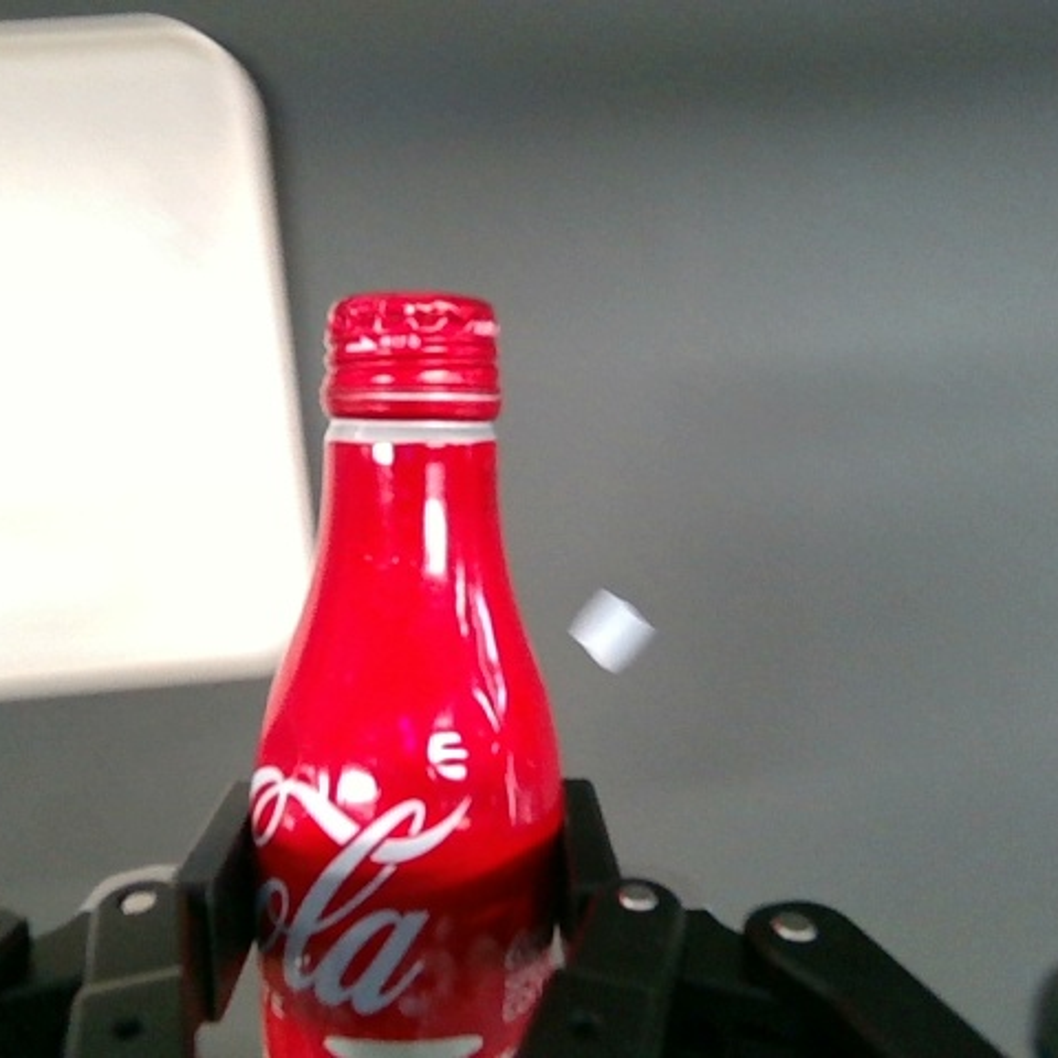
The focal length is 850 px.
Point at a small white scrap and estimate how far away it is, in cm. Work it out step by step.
Position in the image: (611, 631)
Edges: (584, 603), (635, 655)
Size in pixels = √((635 - 584)² + (655 - 603)²) = 73 px
Physical size ≈ 3.6 cm
Distance from the camera = focal length · physical size / size in pixels = 850 · 3.6 / 73 = 41.9 cm
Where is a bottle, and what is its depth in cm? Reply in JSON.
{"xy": [406, 728], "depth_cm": 11.9}
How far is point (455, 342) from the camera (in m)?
0.124
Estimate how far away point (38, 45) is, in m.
0.321
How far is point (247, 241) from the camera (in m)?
0.344
